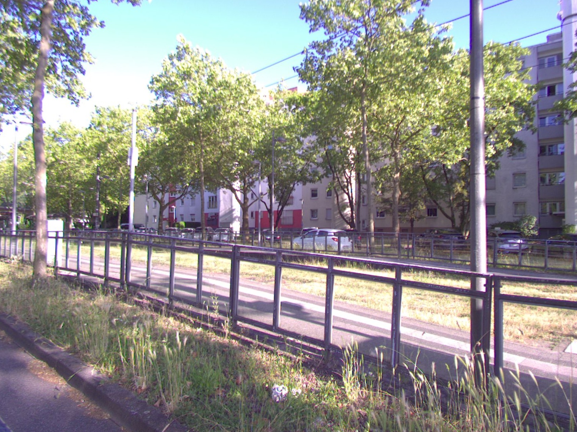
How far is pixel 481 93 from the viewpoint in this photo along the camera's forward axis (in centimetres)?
287

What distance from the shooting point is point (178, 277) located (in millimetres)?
8164

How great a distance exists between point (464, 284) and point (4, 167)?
2555 inches

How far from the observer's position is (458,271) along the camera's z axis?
11.2m

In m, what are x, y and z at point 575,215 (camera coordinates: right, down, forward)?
(23.55, -0.02, 31.91)

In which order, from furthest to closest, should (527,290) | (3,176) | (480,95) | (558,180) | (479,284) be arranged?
(3,176) → (558,180) → (479,284) → (527,290) → (480,95)

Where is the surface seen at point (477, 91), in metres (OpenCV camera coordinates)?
(1.41, -0.91, 2.93)

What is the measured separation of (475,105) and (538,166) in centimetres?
4103

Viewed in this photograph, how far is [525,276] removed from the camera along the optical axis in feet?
35.1

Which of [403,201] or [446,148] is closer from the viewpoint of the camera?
[446,148]

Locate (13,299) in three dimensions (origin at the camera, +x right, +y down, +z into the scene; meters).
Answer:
(-4.51, 1.33, 6.53)

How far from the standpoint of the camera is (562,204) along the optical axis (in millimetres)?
39063

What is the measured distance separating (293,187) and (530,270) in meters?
34.0

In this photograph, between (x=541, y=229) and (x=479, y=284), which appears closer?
(x=479, y=284)

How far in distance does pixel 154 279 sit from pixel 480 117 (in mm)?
6600

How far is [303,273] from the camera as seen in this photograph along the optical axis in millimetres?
11561

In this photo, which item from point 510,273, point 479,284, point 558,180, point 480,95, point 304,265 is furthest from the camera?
point 558,180

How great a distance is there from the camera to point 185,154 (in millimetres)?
29515

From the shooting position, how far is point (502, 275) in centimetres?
1059

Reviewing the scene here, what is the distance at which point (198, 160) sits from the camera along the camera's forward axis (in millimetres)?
30724

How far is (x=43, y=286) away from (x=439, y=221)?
41219 mm

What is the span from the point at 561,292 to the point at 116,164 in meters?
40.9

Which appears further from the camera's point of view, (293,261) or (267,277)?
(293,261)
